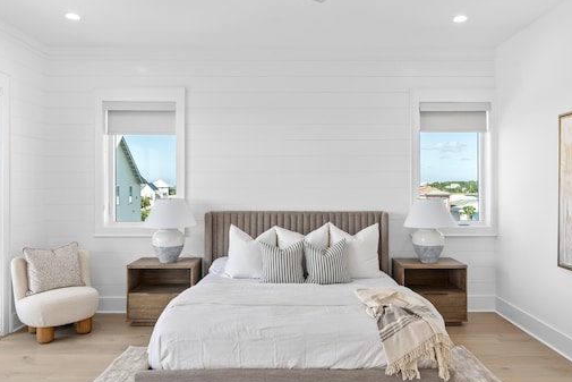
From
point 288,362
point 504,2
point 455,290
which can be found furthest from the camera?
point 455,290

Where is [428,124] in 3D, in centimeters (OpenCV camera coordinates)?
(158, -74, 502)

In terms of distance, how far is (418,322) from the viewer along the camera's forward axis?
2.80m

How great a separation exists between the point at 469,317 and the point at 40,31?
202 inches

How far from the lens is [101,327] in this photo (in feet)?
14.9

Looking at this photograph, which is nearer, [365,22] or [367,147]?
[365,22]

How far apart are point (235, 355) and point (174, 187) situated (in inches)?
107

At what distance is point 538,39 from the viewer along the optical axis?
4025mm

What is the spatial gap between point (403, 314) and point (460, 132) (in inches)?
111

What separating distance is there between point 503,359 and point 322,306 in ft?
5.30

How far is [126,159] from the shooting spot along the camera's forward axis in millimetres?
5208

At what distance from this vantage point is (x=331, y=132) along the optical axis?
16.4 ft

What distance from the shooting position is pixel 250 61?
500 cm

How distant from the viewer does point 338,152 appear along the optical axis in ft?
16.4

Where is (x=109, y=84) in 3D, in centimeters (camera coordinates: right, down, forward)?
(-190, -115, 501)

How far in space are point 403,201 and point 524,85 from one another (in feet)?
5.38

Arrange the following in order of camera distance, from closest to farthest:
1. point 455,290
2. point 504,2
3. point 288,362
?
point 288,362 < point 504,2 < point 455,290

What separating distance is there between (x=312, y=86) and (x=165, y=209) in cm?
201

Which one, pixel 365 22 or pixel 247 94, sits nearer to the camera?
pixel 365 22

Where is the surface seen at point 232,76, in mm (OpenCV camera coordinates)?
(-575, -1243, 5008)

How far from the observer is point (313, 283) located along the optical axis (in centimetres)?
398

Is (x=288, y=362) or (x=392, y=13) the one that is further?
(x=392, y=13)

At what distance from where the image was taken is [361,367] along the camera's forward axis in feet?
9.03
